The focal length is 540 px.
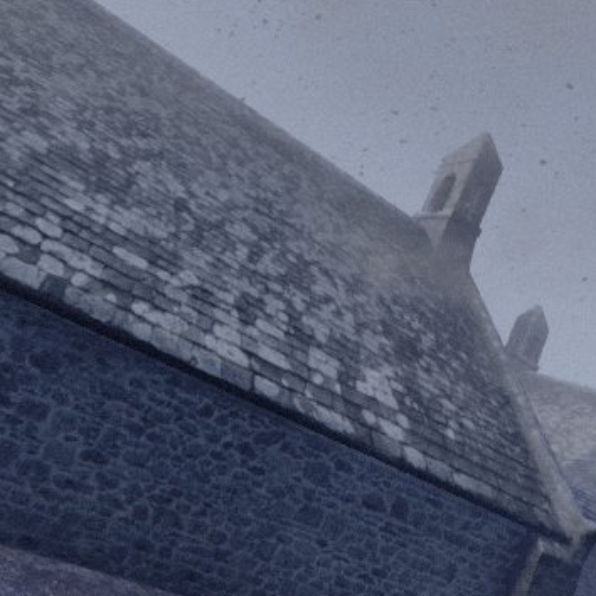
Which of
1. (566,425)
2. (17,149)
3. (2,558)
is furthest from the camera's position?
(566,425)

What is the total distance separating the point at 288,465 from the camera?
8.57m

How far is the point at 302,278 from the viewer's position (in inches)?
420

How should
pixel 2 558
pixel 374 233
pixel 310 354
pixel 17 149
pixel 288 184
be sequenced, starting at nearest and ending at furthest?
pixel 2 558 → pixel 17 149 → pixel 310 354 → pixel 288 184 → pixel 374 233

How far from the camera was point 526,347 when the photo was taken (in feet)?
107

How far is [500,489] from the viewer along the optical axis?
1060cm

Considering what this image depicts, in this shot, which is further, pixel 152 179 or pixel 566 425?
pixel 566 425

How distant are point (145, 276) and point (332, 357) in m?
3.61

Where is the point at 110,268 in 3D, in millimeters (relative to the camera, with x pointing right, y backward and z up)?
(-2665, -7654, 455)

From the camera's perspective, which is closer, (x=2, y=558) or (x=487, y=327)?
(x=2, y=558)

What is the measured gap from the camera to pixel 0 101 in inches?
323

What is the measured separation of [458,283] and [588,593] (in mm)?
11509

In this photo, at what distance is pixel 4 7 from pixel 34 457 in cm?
867

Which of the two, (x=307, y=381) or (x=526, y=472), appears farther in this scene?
(x=526, y=472)

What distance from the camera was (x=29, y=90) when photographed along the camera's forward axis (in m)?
8.81

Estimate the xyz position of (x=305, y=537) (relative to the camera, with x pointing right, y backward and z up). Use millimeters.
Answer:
(119, -8806, -3606)

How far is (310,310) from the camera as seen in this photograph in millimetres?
10180

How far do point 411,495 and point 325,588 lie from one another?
6.49ft

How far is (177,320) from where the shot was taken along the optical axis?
789 centimetres

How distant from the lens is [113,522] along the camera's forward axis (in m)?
7.55

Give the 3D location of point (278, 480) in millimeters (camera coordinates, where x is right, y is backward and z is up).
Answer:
(-289, -8519, -2681)

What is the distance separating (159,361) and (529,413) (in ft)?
29.9

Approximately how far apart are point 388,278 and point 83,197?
7.45 m
